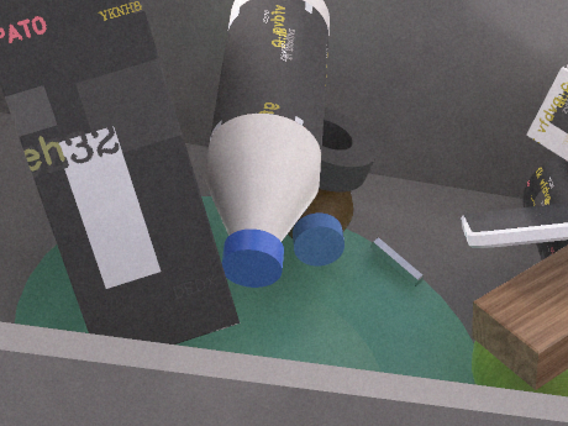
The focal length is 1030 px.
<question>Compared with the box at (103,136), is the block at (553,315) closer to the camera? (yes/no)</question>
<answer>no</answer>
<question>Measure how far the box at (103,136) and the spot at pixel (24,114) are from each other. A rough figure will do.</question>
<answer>3 cm</answer>
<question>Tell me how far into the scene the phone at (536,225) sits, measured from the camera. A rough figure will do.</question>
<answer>50 cm</answer>
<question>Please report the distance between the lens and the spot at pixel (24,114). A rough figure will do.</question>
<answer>38 cm</answer>
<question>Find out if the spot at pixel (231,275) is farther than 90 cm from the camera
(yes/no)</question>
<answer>no</answer>
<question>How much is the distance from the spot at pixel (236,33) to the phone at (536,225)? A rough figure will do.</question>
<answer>21 cm</answer>
